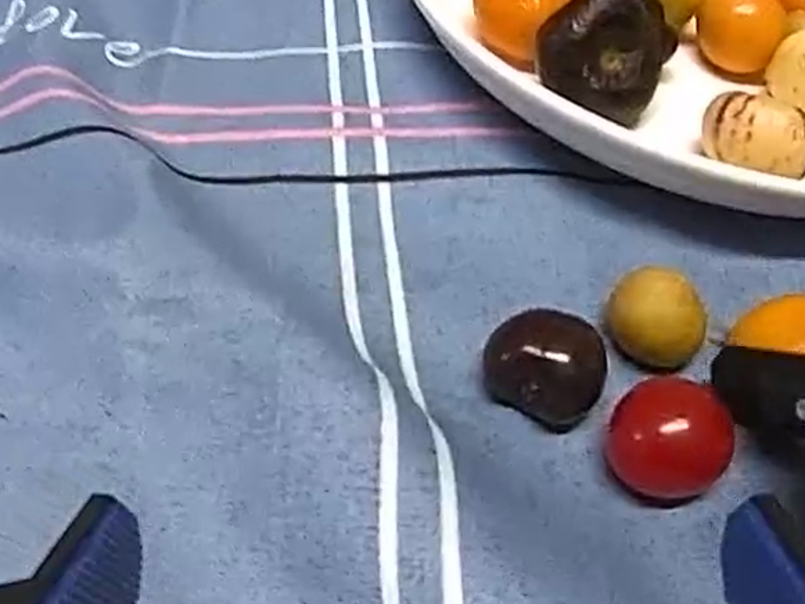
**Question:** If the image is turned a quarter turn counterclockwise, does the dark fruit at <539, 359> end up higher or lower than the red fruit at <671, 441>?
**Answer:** lower

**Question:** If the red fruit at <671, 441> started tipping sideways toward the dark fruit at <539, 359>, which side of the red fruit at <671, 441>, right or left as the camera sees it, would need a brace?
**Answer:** left

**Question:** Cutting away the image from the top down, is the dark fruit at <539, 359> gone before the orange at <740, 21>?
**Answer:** no

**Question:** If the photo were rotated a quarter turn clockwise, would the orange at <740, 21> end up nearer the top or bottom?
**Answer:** bottom

